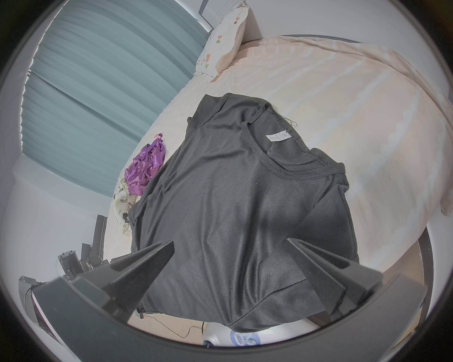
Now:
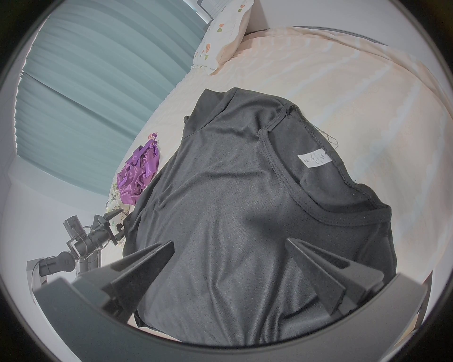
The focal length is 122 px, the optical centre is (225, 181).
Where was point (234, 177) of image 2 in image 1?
[224, 158]
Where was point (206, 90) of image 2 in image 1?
[206, 95]
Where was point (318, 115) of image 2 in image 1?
[287, 108]
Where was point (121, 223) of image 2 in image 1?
[127, 212]
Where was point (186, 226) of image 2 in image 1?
[186, 199]
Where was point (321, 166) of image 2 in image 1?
[283, 141]
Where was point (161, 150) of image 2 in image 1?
[167, 146]
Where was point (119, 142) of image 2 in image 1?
[125, 144]
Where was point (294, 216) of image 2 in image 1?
[263, 176]
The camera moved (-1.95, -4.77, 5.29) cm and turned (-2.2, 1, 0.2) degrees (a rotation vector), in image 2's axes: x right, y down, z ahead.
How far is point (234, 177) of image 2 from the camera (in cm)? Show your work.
Match in image 1: (224, 158)
Lens distortion: small
With the camera's turn undone = (224, 158) rotated by (2.2, -1, -0.2) degrees = (222, 153)
Shift in y = 153 - 177 = -24 px
Pixels from centre = 153 - 181 = -28 px
Depth = (focal length · move down - pixels from centre · move ahead) / shift = (122 · (-4.77) - (-28) · 5.29) / (-24) = (-581.94 - (-148.12)) / (-24) = -433.82 / (-24) = 18.1 cm
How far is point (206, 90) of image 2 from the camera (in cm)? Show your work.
Match in image 1: (206, 95)
Lens distortion: too large to triangulate
Estimated depth ≈ 30.3 cm
